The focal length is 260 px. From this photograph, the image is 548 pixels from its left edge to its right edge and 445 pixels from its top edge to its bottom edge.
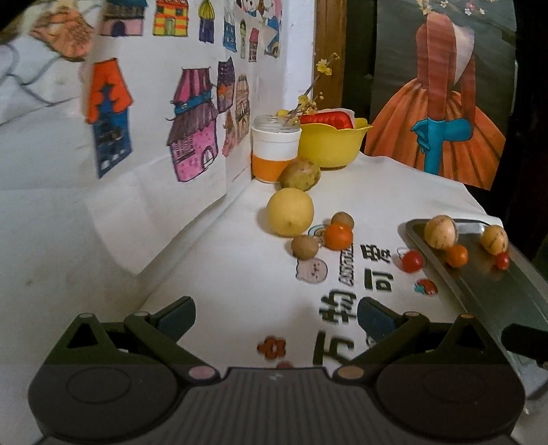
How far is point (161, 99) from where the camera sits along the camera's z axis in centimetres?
16.9

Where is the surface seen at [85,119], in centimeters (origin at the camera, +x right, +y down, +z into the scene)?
(-11.8, -7.3, 11.1)

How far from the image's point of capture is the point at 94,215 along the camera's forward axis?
139 mm

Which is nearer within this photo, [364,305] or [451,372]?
[451,372]

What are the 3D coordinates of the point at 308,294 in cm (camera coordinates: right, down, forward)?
(2.9, 5.1, 22.6)

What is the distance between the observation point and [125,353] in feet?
0.204

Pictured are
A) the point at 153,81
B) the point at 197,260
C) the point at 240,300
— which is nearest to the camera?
the point at 153,81

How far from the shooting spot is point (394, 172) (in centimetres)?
53.0

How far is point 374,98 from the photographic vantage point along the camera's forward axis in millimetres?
710

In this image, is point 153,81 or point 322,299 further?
point 322,299

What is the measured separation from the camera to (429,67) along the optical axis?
59.0 cm

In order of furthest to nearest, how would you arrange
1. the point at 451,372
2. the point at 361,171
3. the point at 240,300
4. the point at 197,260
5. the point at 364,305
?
the point at 361,171 → the point at 197,260 → the point at 240,300 → the point at 364,305 → the point at 451,372

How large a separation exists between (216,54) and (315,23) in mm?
451

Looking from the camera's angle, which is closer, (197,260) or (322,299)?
(322,299)

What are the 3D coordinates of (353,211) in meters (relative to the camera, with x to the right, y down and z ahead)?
(0.116, -0.041, 0.365)

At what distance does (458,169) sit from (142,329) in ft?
3.458

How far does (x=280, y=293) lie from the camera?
0.737 feet

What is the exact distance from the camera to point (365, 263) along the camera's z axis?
265 mm

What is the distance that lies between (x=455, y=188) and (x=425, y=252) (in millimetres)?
364

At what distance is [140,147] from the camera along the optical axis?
0.549ft

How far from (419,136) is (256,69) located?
66.6 centimetres

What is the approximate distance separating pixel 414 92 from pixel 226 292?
862 millimetres

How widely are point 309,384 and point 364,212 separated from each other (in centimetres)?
33.9
